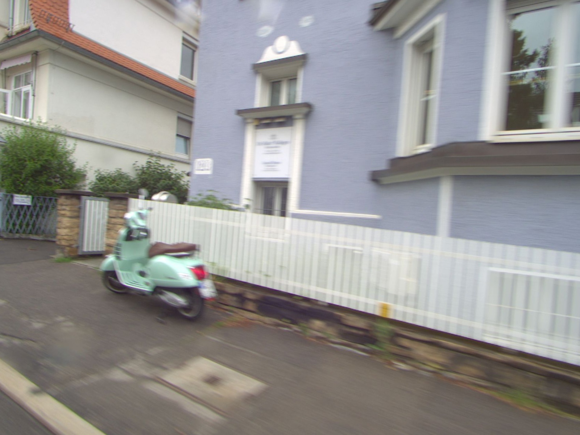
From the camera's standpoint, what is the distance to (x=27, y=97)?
12156 mm

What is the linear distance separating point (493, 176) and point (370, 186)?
6.59ft

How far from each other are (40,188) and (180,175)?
179 inches

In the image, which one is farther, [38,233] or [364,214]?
[38,233]

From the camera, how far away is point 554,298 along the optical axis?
3109 mm

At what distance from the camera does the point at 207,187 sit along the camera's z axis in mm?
7573

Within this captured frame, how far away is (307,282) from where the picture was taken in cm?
463

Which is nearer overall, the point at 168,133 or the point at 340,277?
the point at 340,277

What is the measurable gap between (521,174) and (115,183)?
10957 millimetres

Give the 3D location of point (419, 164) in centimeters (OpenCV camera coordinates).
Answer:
(161, -63, 454)

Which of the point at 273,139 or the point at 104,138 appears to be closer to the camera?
the point at 273,139

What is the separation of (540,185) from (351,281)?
219 cm

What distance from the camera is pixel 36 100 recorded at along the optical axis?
1095cm

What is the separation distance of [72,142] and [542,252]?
40.8ft

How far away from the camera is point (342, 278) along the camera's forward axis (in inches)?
160

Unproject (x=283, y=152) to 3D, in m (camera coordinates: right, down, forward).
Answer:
(-0.13, -1.15, 6.63)

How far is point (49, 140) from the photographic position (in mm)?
9777

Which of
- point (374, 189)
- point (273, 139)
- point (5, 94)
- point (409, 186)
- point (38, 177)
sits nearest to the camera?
point (409, 186)

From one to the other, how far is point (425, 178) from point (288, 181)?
2.60 metres

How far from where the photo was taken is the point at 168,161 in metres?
14.6

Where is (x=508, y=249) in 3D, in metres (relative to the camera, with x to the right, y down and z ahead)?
(1.97, 0.28, 3.27)

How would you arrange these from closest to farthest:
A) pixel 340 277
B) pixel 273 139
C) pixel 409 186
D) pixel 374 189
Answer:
pixel 340 277, pixel 409 186, pixel 374 189, pixel 273 139

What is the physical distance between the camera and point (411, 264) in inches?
146
